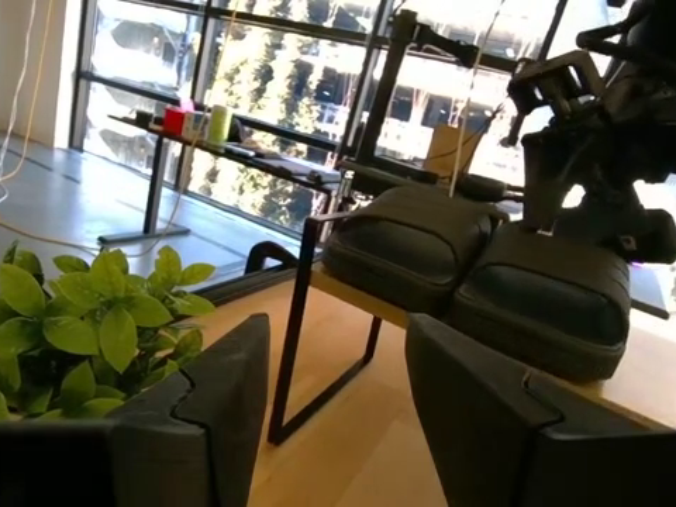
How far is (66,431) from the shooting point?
0.110 feet

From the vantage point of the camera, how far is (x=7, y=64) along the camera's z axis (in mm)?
4014

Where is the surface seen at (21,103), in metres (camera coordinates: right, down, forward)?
(-3.097, -1.473, 4.191)

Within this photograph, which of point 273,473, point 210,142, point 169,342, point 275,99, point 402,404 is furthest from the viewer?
point 275,99

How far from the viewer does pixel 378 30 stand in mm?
3170

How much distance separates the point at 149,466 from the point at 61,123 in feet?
17.605

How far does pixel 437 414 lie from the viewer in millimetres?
90

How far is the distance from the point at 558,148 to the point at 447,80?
272.3cm

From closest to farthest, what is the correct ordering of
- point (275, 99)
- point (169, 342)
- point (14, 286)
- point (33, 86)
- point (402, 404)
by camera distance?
point (14, 286) → point (169, 342) → point (402, 404) → point (275, 99) → point (33, 86)

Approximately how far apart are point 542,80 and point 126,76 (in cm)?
446.9

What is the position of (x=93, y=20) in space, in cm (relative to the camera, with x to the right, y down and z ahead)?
(-226.7, -216.5, 403.3)

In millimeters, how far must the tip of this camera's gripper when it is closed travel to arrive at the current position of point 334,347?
407

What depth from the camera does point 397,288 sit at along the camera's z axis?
0.285m

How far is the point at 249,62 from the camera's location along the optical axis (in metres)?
3.518

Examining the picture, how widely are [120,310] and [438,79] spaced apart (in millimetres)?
2965

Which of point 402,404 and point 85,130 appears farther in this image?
point 85,130

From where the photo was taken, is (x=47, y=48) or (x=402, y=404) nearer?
(x=402, y=404)

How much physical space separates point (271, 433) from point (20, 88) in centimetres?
507.5

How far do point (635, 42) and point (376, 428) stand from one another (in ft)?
1.180

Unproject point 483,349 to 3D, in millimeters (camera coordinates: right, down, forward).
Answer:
(27, 18, 88)

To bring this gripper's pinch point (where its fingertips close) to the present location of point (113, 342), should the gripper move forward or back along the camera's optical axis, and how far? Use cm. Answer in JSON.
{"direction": "forward", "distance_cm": 7.8}

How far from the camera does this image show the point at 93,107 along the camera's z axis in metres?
4.291

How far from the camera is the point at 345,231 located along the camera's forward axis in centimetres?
31.3

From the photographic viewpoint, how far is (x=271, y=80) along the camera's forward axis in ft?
11.416

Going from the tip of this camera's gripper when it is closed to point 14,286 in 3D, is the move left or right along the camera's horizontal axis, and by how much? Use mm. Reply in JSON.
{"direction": "left", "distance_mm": 134}

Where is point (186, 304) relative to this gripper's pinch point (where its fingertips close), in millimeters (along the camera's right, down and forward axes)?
(-79, 7, 121)

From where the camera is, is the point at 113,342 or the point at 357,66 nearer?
the point at 113,342
